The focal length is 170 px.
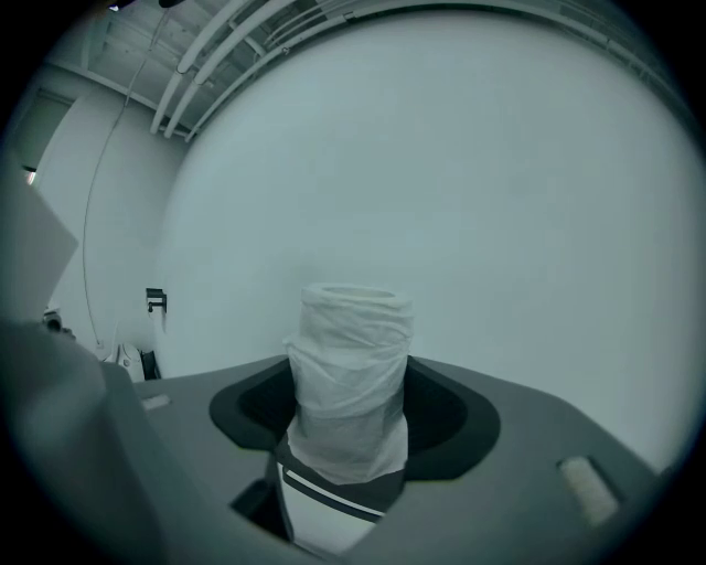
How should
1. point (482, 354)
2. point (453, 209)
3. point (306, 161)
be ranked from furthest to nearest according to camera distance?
point (306, 161), point (453, 209), point (482, 354)

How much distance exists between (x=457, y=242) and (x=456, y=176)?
0.085 metres

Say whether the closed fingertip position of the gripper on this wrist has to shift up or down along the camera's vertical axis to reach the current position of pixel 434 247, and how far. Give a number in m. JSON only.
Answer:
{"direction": "up", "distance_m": 0.087}

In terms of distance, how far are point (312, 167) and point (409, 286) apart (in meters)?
0.248

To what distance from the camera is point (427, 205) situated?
173 millimetres

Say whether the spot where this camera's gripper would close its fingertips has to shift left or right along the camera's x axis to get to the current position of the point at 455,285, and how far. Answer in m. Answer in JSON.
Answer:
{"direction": "right", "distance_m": 0.110}

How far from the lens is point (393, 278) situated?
181 millimetres

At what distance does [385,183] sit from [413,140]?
0.271 feet

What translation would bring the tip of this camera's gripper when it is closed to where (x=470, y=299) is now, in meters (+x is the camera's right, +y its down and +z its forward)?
(0.125, -0.032, 0.042)

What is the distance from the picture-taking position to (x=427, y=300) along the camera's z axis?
165 mm

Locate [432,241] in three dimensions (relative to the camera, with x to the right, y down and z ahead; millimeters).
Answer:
(85, -41, 168)

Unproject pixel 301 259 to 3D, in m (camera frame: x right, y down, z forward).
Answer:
(-0.075, -0.028, 0.232)

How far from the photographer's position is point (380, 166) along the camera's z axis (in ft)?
0.659

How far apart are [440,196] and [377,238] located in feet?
0.293

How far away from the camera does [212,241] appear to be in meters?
0.327

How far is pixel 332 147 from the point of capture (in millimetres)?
237

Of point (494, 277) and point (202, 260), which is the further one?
point (202, 260)

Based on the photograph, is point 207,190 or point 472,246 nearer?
point 472,246

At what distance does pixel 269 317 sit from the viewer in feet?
0.805

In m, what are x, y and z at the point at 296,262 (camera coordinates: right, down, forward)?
(-0.085, -0.025, 0.235)

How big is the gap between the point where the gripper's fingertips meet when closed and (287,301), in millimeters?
158

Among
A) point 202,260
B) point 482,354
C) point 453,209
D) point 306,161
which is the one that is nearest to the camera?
point 482,354

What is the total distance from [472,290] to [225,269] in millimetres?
416

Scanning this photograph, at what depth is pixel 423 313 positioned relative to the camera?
16.6 cm

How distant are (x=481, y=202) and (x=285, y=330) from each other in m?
0.304

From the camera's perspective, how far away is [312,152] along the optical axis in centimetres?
25.2
